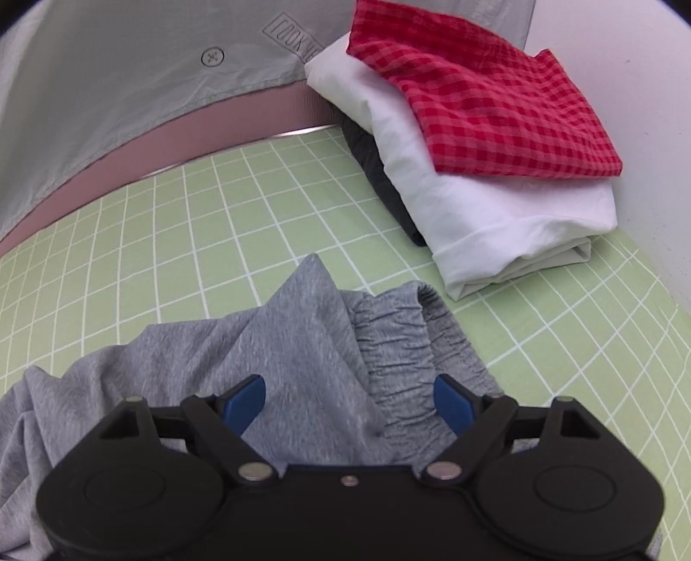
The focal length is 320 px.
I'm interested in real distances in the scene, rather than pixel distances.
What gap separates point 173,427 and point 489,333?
0.203 meters

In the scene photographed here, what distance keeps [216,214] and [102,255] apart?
0.126m

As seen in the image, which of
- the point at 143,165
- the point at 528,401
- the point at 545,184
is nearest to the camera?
the point at 528,401

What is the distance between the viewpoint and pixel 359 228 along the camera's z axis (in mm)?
271

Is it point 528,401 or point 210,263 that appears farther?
point 210,263

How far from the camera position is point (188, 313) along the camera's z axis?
0.212 metres

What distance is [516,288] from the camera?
0.242 metres

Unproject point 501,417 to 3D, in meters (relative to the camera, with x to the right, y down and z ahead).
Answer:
(0.040, 0.032, 0.077)

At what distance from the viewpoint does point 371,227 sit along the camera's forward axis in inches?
10.74

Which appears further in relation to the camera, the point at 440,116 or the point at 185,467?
the point at 440,116

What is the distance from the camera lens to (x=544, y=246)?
7.75 inches

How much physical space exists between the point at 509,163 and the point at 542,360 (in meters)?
0.145

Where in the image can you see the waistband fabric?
(302, 345)

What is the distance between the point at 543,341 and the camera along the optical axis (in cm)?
21.2

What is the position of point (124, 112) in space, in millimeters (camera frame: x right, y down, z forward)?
(-274, -226, 266)

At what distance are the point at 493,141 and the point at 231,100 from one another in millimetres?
317

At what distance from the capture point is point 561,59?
27.2cm

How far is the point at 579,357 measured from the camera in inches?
8.02
